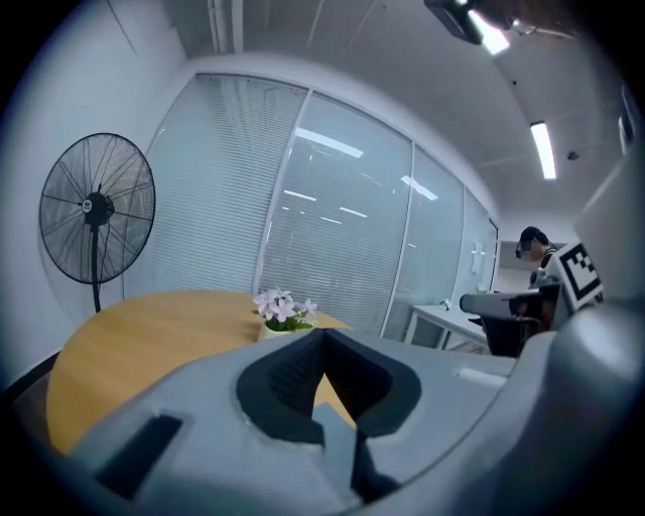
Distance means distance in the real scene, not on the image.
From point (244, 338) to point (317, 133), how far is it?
129.7 cm

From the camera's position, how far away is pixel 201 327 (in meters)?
0.39

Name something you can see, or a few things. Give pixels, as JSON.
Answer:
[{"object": "standing fan", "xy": [96, 207]}]

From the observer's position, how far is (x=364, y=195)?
1.09 meters

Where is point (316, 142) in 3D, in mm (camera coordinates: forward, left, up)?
(958, 39, 805)

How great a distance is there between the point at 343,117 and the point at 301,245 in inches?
43.85

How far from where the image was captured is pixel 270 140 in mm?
863

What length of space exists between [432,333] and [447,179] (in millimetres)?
1870

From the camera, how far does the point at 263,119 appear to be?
827 mm

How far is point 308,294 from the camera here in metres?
1.03

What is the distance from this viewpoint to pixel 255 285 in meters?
0.91

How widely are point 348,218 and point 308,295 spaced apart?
618 millimetres

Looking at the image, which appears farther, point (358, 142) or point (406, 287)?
point (406, 287)

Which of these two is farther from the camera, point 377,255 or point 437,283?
point 437,283

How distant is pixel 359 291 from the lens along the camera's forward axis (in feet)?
3.74

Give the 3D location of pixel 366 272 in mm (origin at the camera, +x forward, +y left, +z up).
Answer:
(1144, -341, -149)

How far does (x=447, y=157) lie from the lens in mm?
1427

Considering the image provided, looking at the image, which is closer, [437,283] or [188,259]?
[188,259]
